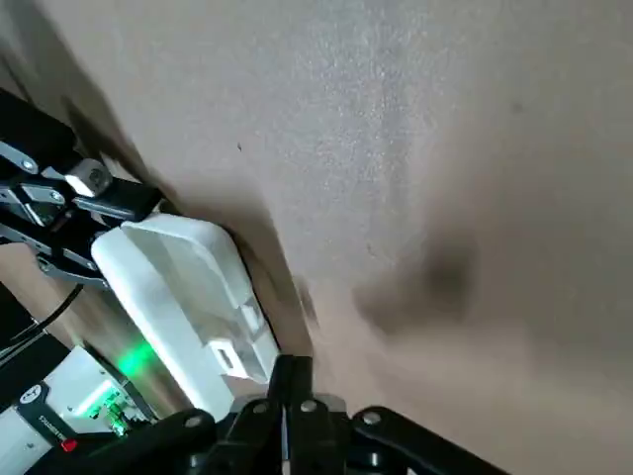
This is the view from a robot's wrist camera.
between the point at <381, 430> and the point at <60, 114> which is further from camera The point at <60, 114>.
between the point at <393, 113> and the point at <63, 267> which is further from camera The point at <63, 267>.
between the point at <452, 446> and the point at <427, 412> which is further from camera The point at <427, 412>.
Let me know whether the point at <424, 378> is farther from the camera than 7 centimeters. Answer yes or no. Yes.
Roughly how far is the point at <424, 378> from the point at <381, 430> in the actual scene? 7.3 centimeters.
